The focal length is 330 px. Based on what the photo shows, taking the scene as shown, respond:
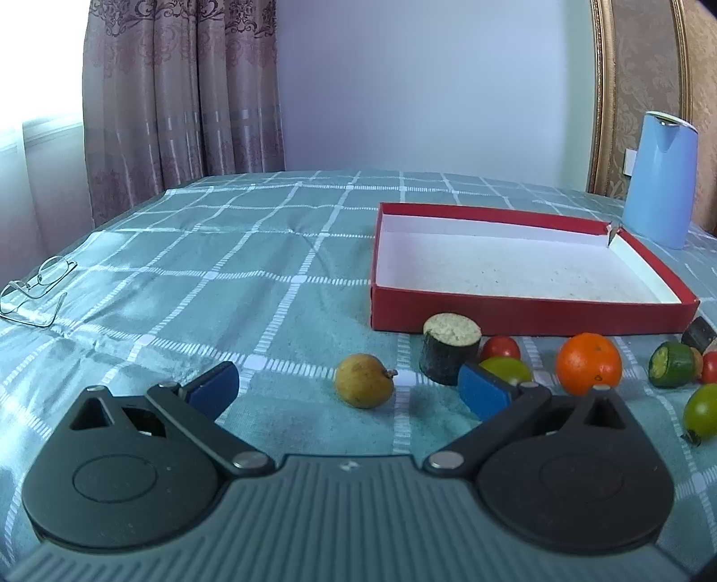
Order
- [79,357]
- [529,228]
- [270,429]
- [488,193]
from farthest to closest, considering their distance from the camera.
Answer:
[488,193], [529,228], [79,357], [270,429]

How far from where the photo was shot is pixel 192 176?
36.10 inches

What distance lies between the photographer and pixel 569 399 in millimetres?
84

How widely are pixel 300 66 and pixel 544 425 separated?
1.425 metres

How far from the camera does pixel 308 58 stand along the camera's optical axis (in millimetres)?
1108

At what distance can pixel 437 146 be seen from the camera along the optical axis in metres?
1.111

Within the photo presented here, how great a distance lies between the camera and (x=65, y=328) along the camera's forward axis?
0.699 ft

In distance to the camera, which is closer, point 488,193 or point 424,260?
point 424,260

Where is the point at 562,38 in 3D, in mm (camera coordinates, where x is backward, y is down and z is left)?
(-724, -838, -720)

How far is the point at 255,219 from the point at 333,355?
0.928ft

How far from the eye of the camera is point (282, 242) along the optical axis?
0.358 m

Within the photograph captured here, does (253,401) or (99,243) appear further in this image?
(99,243)

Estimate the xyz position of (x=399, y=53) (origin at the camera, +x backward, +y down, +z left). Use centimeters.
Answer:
(-98.9, -83.2, -17.8)

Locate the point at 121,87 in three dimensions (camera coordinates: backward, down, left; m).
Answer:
(-0.658, -0.559, 0.650)

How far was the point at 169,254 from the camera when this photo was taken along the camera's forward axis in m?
0.341

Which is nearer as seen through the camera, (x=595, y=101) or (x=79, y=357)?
(x=79, y=357)

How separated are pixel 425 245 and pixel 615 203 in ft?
2.054

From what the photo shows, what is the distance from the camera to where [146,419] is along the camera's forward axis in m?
0.080

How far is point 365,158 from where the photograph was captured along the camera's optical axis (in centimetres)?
123.5

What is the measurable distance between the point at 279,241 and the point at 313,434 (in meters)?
0.248

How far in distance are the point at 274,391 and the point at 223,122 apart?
107.7cm

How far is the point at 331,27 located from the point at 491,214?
3.764ft

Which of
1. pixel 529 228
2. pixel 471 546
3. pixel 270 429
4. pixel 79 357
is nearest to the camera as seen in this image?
pixel 471 546
